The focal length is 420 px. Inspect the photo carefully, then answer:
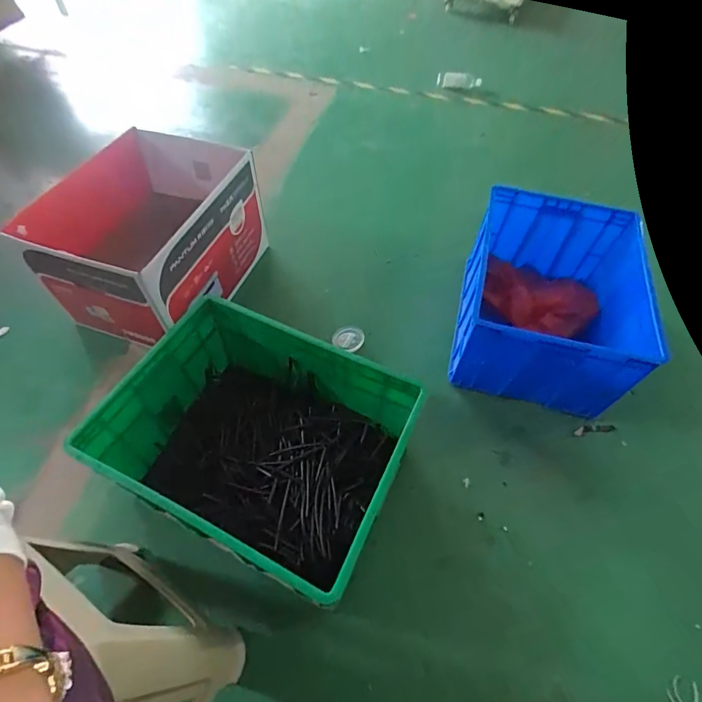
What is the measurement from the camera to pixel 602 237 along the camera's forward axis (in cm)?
121.4

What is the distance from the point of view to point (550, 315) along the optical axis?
1156 millimetres

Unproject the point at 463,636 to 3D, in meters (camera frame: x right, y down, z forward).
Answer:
(0.216, 0.547, 0.800)

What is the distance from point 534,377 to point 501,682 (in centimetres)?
60.4

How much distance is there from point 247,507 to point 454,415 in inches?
20.30

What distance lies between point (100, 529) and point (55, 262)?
603mm

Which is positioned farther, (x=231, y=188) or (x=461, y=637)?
(x=231, y=188)

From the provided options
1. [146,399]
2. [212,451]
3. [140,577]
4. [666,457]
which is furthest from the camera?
[666,457]

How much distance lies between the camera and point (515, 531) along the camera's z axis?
3.001 ft

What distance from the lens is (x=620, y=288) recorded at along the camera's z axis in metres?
1.132

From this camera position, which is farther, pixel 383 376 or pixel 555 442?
pixel 555 442

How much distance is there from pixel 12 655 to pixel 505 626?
849 mm

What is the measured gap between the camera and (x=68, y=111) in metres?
2.107

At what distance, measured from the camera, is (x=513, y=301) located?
118.6 centimetres

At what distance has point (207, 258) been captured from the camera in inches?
41.75

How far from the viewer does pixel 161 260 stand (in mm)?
894

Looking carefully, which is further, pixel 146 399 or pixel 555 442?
pixel 555 442

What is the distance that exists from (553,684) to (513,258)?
1.099 meters

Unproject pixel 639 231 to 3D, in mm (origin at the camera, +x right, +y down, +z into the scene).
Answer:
(759, -315, 1101)

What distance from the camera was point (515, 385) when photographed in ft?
3.327

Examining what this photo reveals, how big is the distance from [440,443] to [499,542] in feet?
0.785

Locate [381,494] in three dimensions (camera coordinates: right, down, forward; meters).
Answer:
(0.051, 0.244, 0.708)

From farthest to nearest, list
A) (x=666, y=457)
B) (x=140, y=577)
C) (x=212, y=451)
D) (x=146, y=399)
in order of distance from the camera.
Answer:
(x=666, y=457)
(x=212, y=451)
(x=146, y=399)
(x=140, y=577)
